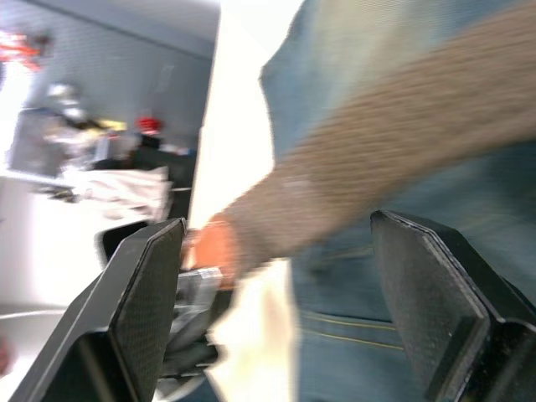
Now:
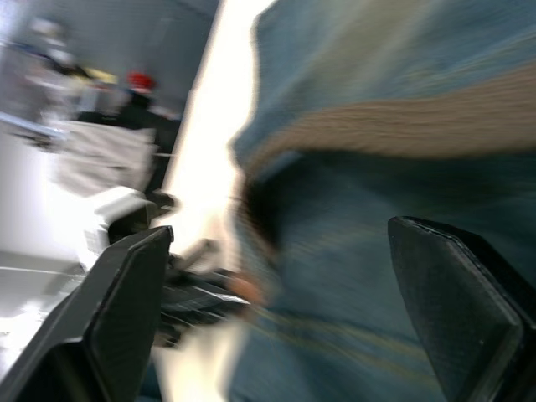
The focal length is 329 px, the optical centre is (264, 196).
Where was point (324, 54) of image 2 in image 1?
[325, 98]
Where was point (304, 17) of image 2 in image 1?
[302, 64]
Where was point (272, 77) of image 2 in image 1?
[282, 117]
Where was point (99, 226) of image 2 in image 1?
hidden
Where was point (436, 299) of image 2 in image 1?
on the gripper
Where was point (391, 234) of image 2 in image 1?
on the gripper
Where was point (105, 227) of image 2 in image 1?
hidden
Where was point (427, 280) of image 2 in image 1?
on the gripper
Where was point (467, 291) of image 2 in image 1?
on the gripper
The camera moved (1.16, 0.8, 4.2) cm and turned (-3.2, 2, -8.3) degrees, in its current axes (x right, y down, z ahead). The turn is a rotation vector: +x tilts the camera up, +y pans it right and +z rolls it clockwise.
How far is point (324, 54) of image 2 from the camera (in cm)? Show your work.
In image 1: (325, 98)
Lens distortion: small
With the camera's turn undone = (325, 98) rotated by (3.2, -2, 8.3) degrees = (329, 88)
Disparity in y = 88 − 54 = 34 px
Pixels from centre = 88 − 196 = -108 px
Depth = (focal length × move down − pixels from centre × move ahead) / disparity = (329 × 0.8 − (-108) × 4.2) / 34 = (263.2 − (-453.6)) / 34 = 716.8 / 34 = 21.1 cm
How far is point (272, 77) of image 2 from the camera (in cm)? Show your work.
In image 1: (282, 117)
Lens distortion: small
With the camera's turn undone = (282, 117) rotated by (3.2, -2, 8.3) degrees = (283, 100)
Disparity in y = 100 − 77 = 23 px
Pixels from centre = 100 − 196 = -96 px
Depth = (focal length × move down − pixels from centre × move ahead) / disparity = (329 × 0.8 − (-96) × 4.2) / 23 = (263.2 − (-403.2)) / 23 = 666.4 / 23 = 29.0 cm
